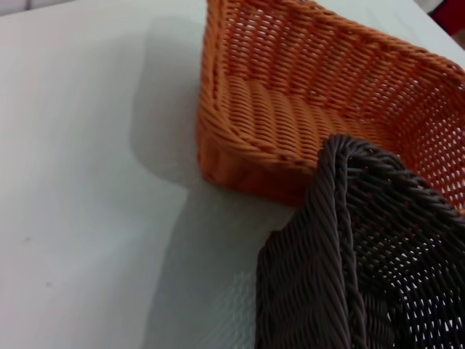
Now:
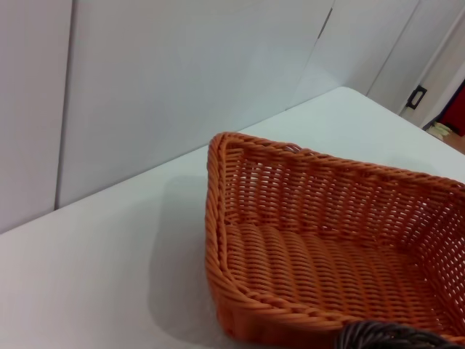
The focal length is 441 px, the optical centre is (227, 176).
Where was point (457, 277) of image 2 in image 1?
[430, 156]
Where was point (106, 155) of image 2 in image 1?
out of view
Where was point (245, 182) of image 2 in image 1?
[241, 29]
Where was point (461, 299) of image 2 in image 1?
[429, 176]
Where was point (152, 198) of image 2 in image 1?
[136, 34]
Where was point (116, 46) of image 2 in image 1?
out of view
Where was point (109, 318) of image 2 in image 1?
[89, 148]
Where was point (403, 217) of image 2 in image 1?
[391, 93]
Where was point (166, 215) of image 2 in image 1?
[151, 55]
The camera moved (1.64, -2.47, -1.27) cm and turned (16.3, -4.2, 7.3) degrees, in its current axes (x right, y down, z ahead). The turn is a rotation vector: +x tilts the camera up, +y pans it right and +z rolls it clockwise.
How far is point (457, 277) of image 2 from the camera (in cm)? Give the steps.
Same point in image 1: (430, 156)
Lens distortion: small
Without the rotation = (430, 156) rotated by (-16.3, 4.2, -7.3) degrees = (479, 255)
Parallax in x = 479 − 457 = 22 px
Pixels from centre = 479 − 227 = 252 px
Depth = (focal length × move right − pixels from centre × move ahead) / parallax = (441 × 1.64 − 252 × (-1.27)) / 22 = (723.24 − (-320.04)) / 22 = 1043.28 / 22 = 47.4 cm
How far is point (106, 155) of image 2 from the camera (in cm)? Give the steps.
Same point in image 1: out of view, so can't triangulate
Depth by eye ≈ 44.5 cm
